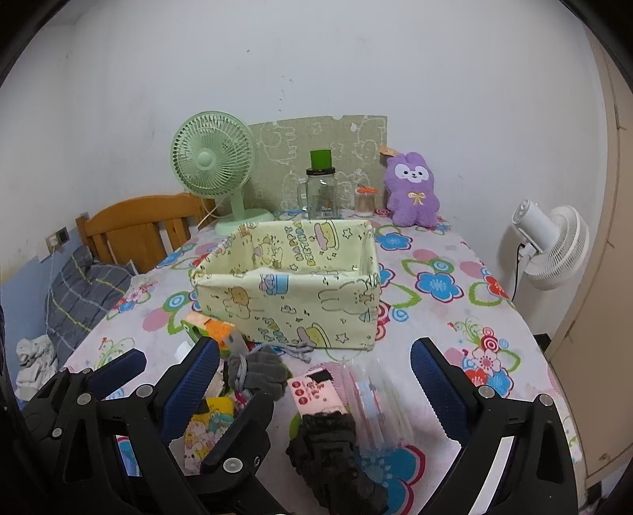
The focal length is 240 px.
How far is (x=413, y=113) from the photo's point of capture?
53.9cm

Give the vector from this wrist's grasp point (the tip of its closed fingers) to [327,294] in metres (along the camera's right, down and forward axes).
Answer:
(0.011, -0.016, 0.091)

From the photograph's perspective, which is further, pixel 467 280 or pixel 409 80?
pixel 409 80

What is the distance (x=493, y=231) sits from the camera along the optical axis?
2.186ft

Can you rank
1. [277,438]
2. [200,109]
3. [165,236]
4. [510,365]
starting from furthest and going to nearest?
[165,236] → [200,109] → [510,365] → [277,438]

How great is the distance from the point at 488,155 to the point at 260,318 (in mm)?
782

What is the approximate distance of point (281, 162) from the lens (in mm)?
670

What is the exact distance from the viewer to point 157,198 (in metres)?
0.735

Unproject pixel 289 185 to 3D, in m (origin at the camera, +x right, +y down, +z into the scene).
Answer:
(-0.075, -0.260, 0.705)

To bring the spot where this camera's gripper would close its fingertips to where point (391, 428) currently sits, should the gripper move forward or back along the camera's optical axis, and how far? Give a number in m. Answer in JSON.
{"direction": "forward", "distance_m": 0.032}

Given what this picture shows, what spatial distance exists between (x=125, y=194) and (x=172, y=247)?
342 mm

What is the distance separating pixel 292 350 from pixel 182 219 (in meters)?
0.741

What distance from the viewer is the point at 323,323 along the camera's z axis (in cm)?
24.1

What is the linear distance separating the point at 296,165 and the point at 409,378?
25.02 inches

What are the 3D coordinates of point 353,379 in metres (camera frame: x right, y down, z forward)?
(0.039, 0.106, 0.222)

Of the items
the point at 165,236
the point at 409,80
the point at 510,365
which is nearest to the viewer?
the point at 510,365

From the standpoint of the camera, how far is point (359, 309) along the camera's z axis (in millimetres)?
227

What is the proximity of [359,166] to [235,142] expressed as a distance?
1.168 ft

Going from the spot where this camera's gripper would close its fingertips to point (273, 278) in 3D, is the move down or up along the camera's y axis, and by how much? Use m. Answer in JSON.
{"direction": "up", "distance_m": 0.030}

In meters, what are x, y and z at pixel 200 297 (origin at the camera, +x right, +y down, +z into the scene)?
(-0.124, 0.028, 0.243)

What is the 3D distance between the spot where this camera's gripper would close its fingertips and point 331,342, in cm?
13.2

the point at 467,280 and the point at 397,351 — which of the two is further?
the point at 467,280

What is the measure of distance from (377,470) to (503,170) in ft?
2.776

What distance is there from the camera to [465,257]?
417 millimetres

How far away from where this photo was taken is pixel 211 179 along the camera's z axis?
49.0cm

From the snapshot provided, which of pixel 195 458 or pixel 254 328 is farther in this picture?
pixel 254 328

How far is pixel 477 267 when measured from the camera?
383 mm
